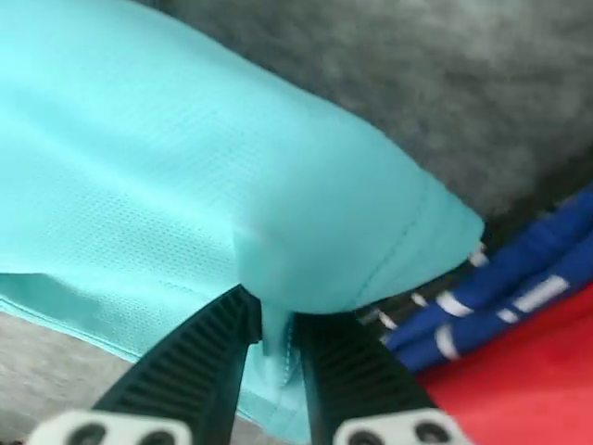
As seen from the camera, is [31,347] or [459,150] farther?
[31,347]

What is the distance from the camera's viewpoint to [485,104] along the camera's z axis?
0.104 meters

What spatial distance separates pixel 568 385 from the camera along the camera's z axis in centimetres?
9.2

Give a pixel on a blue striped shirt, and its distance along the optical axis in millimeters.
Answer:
(519, 286), 105 millimeters

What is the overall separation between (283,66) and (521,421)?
0.343ft

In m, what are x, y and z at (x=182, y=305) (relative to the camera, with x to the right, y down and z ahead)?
(-0.043, 0.029, 0.145)

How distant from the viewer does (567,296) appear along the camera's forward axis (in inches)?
3.74

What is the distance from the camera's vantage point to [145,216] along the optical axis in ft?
0.405

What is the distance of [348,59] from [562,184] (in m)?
0.066

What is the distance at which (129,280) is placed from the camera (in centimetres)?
14.2

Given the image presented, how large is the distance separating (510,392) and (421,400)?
0.031 metres

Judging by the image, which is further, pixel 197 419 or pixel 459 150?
pixel 459 150

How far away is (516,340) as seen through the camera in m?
0.100

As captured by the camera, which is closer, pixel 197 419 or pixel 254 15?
pixel 197 419

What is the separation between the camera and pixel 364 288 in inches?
4.71

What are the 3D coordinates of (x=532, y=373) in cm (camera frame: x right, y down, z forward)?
(5.2, 3.4, 9.6)

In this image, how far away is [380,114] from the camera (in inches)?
4.29

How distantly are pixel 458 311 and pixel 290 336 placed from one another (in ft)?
0.160

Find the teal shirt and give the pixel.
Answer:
(213, 195)
